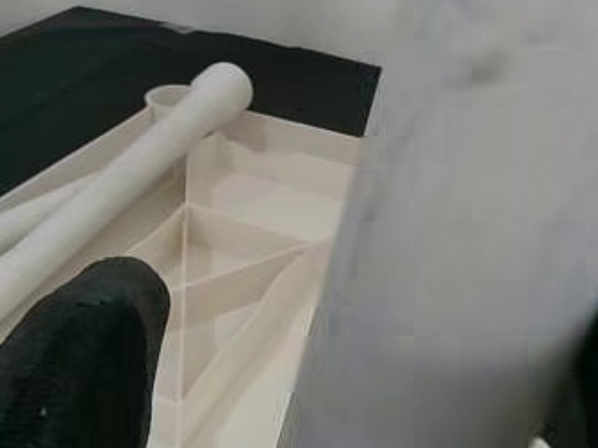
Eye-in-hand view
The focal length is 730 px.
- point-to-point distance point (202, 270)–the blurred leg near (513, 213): 41 cm
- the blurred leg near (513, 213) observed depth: 7 cm
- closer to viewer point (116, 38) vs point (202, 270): Point (202, 270)
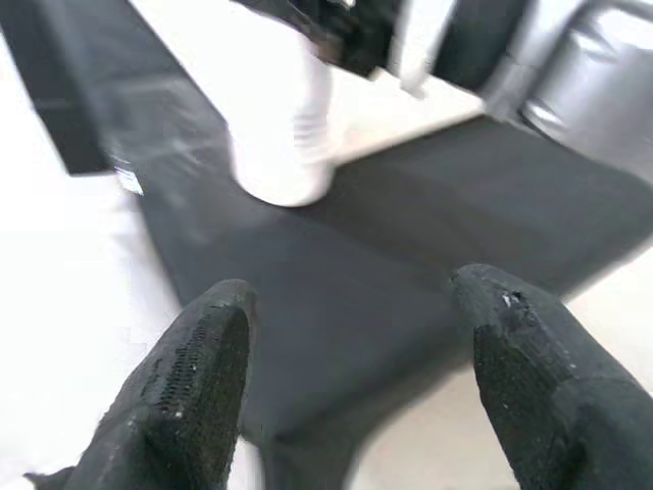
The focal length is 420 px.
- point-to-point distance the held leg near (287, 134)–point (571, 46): 16 cm
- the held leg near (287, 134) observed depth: 26 cm
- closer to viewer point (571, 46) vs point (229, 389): Point (229, 389)
